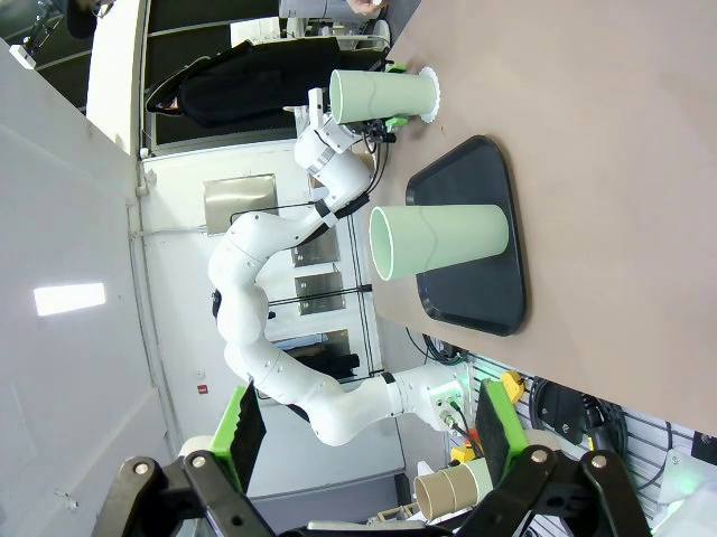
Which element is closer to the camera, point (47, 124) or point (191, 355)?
point (47, 124)

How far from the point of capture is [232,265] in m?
0.800

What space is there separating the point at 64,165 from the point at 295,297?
2.500 metres

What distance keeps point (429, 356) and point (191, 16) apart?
464.6 centimetres

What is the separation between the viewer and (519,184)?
1.462 ft

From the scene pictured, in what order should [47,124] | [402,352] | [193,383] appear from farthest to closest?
1. [193,383]
2. [402,352]
3. [47,124]

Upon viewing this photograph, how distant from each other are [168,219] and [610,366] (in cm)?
437.1

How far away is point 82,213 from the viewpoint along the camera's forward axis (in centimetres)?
260.3

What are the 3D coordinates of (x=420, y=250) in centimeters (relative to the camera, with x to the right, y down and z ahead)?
(6.5, -3.1, 44.2)

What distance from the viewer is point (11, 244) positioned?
1661 millimetres

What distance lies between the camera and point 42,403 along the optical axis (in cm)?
177.1

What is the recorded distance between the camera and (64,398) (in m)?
2.033

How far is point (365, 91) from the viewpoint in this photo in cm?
56.2

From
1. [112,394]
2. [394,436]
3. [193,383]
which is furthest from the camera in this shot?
[394,436]

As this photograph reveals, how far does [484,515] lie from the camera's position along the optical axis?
0.079 meters

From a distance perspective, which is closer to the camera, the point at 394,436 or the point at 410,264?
the point at 410,264

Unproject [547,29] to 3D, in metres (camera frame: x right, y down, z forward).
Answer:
(0.190, -0.254, 0.332)

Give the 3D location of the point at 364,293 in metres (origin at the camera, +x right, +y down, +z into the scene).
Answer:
(0.032, 0.162, 4.217)

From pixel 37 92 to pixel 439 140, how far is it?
2.698 meters

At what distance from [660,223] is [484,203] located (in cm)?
27.7

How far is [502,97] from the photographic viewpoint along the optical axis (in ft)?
1.445

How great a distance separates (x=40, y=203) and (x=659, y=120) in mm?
2898

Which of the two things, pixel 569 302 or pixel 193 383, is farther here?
pixel 193 383
